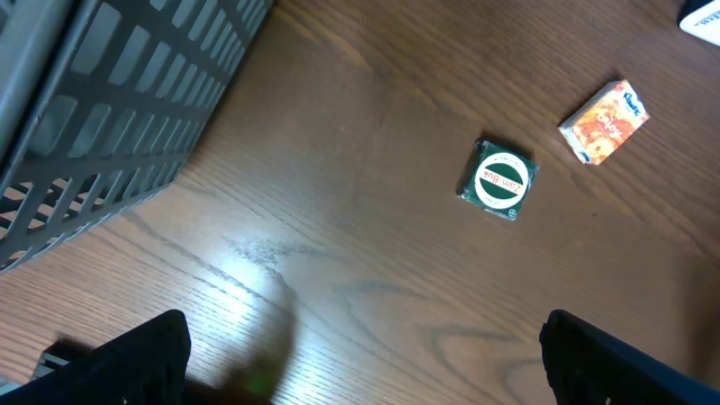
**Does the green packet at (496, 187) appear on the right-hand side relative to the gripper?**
yes

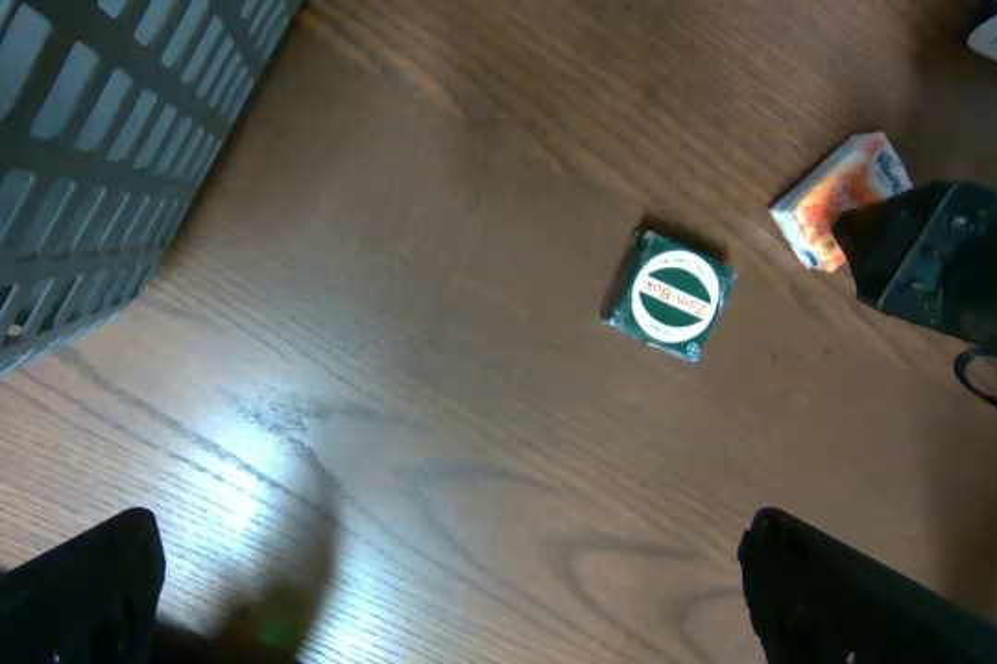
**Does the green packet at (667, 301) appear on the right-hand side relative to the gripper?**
yes

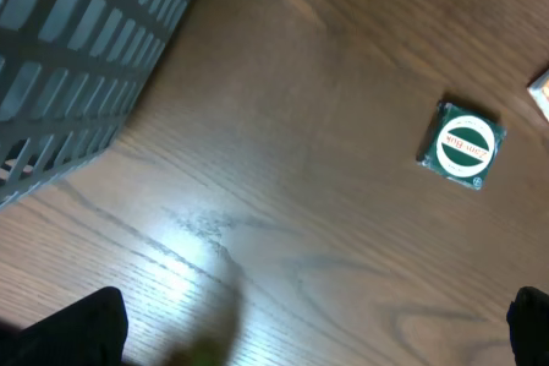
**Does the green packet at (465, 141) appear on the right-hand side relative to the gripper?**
yes

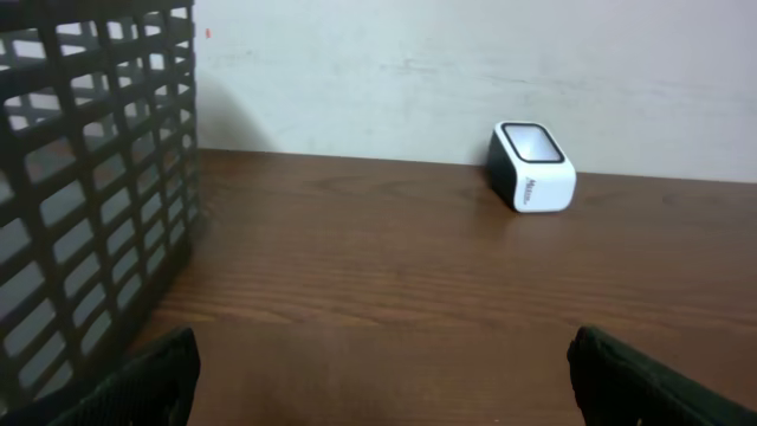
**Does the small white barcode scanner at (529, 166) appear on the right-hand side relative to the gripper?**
yes

